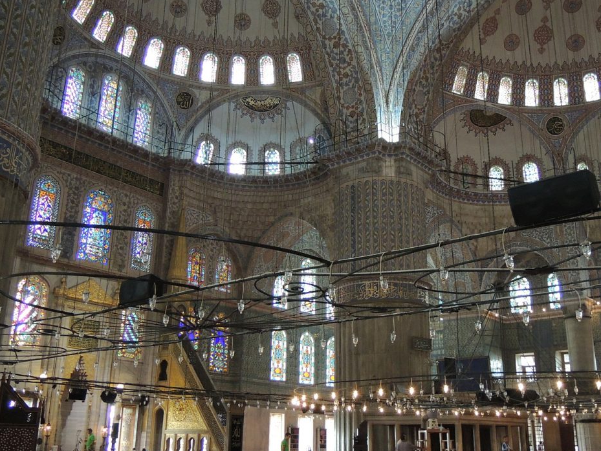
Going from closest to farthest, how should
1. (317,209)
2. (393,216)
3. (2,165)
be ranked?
(2,165)
(393,216)
(317,209)

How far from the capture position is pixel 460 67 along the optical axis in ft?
75.3

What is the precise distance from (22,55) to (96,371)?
10.4 metres

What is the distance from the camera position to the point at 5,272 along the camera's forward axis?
1029 cm

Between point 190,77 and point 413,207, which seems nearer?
point 413,207

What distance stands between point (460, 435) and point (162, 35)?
1532 centimetres

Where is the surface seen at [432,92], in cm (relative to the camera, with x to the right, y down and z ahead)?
(423, -424, 2083)

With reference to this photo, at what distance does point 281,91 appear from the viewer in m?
22.4

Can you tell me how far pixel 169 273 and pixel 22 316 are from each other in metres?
4.32

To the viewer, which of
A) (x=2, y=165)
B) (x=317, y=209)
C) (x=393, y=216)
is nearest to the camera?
(x=2, y=165)

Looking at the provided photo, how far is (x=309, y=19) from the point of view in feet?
65.3

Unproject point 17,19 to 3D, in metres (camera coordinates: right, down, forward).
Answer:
(-4.58, -3.33, 10.72)

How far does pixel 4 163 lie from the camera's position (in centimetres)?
1001

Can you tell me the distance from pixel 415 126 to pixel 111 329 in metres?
10.7

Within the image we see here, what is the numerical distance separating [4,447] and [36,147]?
475cm

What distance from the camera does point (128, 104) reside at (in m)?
21.0

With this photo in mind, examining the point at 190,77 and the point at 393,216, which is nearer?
the point at 393,216

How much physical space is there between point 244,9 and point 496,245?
474 inches

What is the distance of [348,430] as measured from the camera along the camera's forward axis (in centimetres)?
1812

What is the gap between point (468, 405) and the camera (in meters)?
16.0

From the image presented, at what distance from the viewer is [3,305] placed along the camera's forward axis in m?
10.7

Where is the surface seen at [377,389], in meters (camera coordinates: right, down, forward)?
(1.96, 4.18, 16.62)

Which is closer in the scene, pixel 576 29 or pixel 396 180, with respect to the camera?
pixel 396 180
